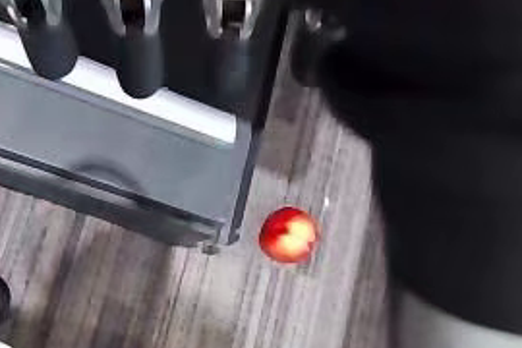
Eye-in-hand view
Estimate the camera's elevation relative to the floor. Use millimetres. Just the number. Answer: 595
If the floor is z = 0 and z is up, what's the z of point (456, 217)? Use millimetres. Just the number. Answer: 537
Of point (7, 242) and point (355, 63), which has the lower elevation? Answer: point (7, 242)
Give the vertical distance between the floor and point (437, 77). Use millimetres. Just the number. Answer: 544
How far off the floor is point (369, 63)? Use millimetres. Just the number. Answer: 538
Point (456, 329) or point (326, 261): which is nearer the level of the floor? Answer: point (326, 261)
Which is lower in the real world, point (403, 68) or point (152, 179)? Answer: point (152, 179)
